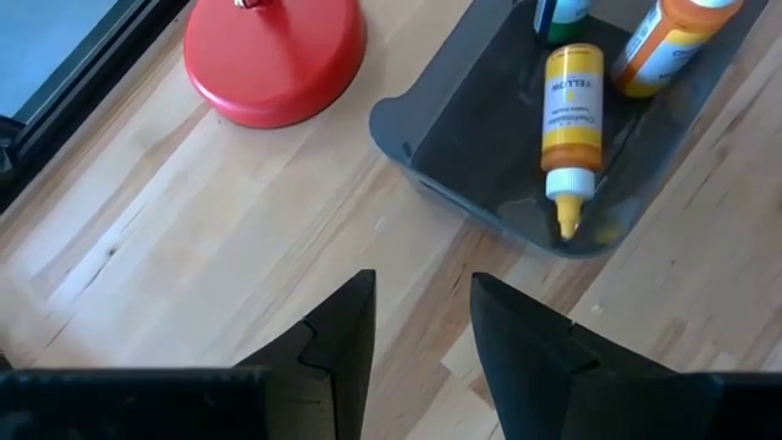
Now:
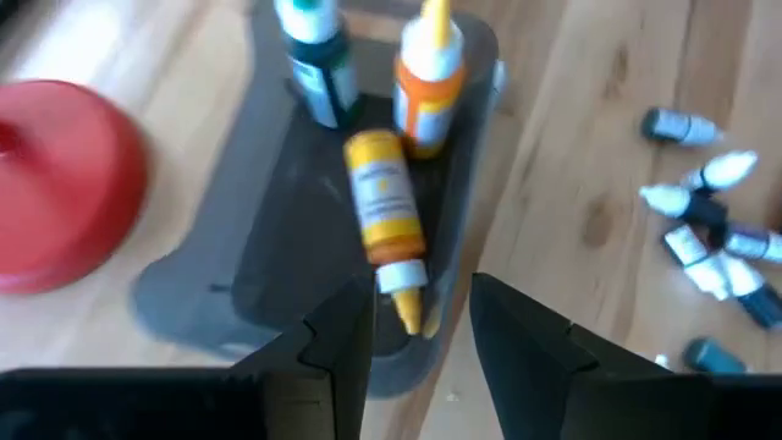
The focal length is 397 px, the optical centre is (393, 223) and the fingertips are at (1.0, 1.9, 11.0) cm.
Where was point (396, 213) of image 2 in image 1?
[578, 122]
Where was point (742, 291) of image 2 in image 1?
out of view
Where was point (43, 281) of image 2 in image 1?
[268, 120]
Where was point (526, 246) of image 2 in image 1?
[710, 195]
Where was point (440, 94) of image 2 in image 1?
[703, 24]
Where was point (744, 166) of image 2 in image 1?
out of view
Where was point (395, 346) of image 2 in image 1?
[550, 240]
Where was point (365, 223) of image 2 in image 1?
[547, 128]
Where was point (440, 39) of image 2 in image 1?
out of view
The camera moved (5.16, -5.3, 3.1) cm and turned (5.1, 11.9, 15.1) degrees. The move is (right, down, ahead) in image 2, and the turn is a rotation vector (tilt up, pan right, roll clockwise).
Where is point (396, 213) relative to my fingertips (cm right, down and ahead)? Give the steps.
Match in image 1: (578, 122)
Lens distortion: small
Corrected for the turn = (578, 122) rotated by (-5.1, -11.9, -15.1) degrees = (459, 133)
Disparity in y = 133 - 213 = -80 px
Pixels from centre = 133 - 223 = -90 px
Depth = (focal length · move down - pixels from centre · move ahead) / disparity = (397 · (-5.3) - (-90) · 3.1) / (-80) = (-2104.1 - (-279)) / (-80) = -1825.1 / (-80) = 22.8 cm
Right of the camera = (x - centre x) · depth / focal length = (396 - 393) · 22.8 / 397 = 0.2 cm
Down from the camera = (y - centre y) · depth / focal length = (213 - 223) · 22.8 / 397 = -0.6 cm
Offset = (right, down, depth) - fingertips = (0.2, -0.6, 22.8) - (1.0, 1.9, 11.0) = (-0.8, -2.5, 11.8) cm
Between the fingers? no
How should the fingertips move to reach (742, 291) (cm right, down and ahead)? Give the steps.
Match in image 1: out of view, so can't triangulate
Depth ≈ 23.2 cm
Right of the camera ≈ 20.7 cm
Down from the camera ≈ 4.0 cm
Offset = (right, down, depth) - fingertips = (20.7, 4.0, 23.2) - (1.0, 1.9, 11.0) = (19.7, 2.1, 12.2) cm
Between the fingers? no
